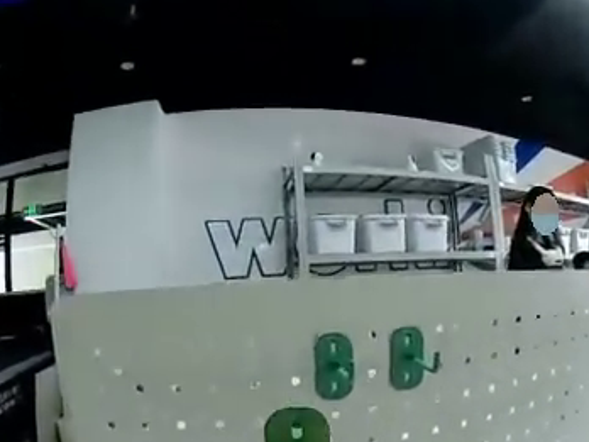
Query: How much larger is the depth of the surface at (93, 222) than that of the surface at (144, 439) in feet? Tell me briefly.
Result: by 7.4 ft
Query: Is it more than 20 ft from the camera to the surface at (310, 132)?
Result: no
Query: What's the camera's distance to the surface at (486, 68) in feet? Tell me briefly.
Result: Around 7.9 ft.
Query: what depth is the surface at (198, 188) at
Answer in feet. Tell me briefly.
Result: 9.0 ft.
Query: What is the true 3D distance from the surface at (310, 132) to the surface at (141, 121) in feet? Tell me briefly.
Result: About 4.5 ft apart.
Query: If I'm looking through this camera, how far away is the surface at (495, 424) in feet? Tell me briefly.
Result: Somewhere near 0.7 ft.
